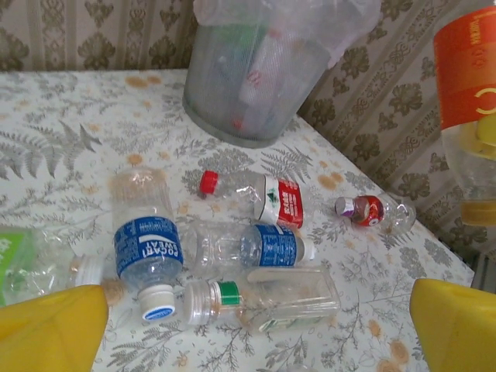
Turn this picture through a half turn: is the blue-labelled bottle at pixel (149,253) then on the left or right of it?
right
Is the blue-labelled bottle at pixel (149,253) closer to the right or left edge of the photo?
left
